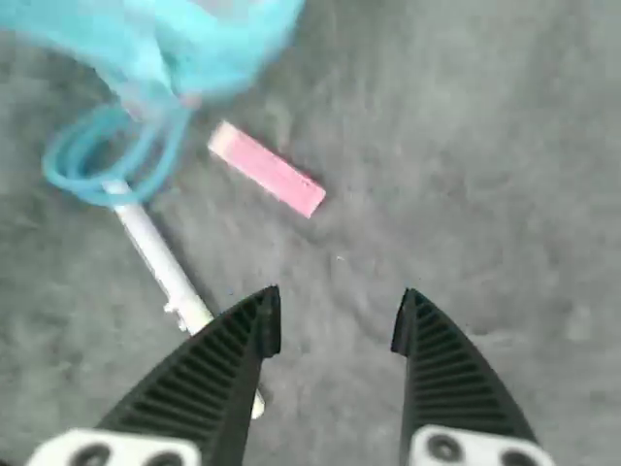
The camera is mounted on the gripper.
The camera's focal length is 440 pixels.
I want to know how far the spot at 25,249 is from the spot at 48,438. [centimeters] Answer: 10.4
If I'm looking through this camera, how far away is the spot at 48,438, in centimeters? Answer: 23.6
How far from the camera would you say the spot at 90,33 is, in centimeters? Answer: 11.8
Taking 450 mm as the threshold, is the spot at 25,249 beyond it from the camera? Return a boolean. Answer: False
